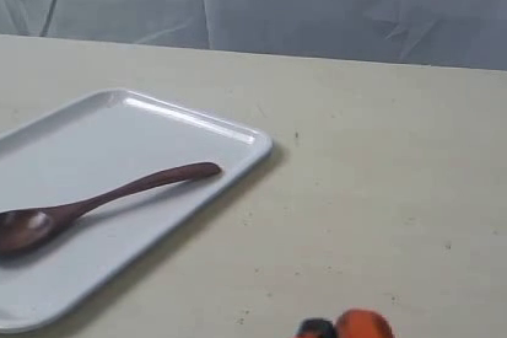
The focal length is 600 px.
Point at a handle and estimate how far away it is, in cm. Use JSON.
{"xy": [200, 170], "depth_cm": 46.2}
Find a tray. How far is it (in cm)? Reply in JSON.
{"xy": [116, 137], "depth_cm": 51.0}
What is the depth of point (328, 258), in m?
0.396
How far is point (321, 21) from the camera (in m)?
0.767
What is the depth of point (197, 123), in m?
0.531
